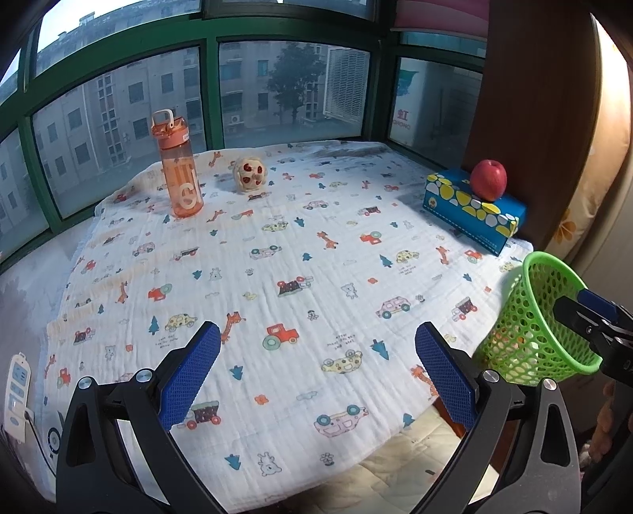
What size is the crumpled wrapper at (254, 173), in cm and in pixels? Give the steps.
Real size ≈ 7.5 cm
Opposite edges: (234, 177), (266, 172)
Apparent size = √((266 − 234)² + (177 − 172)²) = 32 px
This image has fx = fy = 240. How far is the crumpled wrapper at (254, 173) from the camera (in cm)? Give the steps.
Distance from the camera = focal length × real size ÷ apparent size = 240 × 7.5 ÷ 32 = 56.2 cm
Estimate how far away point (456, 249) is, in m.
0.424
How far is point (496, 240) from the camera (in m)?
0.397
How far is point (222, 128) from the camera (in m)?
0.622
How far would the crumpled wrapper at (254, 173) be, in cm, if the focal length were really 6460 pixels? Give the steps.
Distance from the camera = focal length × real size ÷ apparent size = 6460 × 7.5 ÷ 32 = 1514.1 cm
